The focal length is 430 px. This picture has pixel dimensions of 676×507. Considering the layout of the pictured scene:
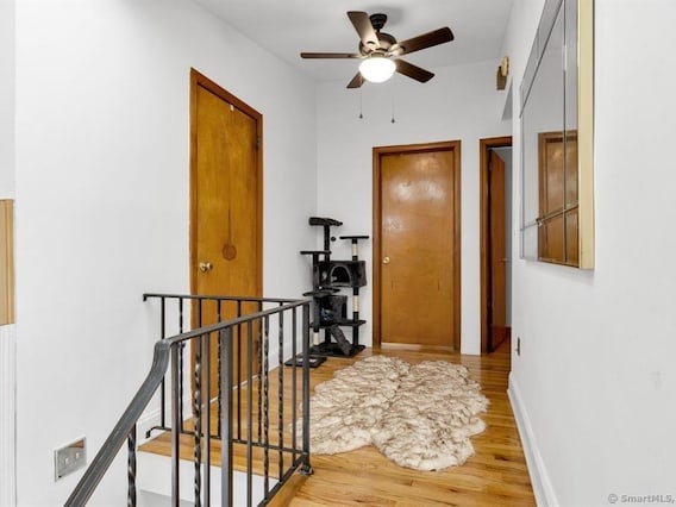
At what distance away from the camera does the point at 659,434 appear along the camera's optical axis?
2.36 feet

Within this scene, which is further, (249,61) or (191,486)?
(249,61)

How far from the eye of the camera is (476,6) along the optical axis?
9.84 ft

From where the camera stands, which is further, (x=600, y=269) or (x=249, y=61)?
(x=249, y=61)

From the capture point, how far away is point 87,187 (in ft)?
6.90

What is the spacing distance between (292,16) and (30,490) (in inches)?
123

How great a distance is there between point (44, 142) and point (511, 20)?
297 centimetres

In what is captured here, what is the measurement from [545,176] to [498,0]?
1.93 m

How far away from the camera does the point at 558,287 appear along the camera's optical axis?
1.53 m

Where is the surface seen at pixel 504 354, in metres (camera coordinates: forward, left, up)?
(4.13, -1.60, -0.97)

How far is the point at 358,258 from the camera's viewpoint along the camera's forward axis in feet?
14.6

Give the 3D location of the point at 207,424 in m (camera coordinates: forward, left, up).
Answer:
(1.26, 0.37, -0.49)

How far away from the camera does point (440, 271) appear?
4265 millimetres

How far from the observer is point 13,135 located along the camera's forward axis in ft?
5.83

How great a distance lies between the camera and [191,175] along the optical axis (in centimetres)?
277

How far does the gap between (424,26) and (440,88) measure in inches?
36.8

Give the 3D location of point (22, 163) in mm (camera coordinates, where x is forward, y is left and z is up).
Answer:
(1809, 1286, 366)

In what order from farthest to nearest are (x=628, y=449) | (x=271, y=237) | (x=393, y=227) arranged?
(x=393, y=227)
(x=271, y=237)
(x=628, y=449)

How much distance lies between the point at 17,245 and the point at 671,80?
7.05 feet

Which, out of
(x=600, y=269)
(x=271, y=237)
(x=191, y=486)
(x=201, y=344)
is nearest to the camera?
(x=600, y=269)

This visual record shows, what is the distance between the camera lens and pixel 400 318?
14.4 feet

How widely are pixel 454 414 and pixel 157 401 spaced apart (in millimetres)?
1735

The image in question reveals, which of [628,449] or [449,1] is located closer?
[628,449]
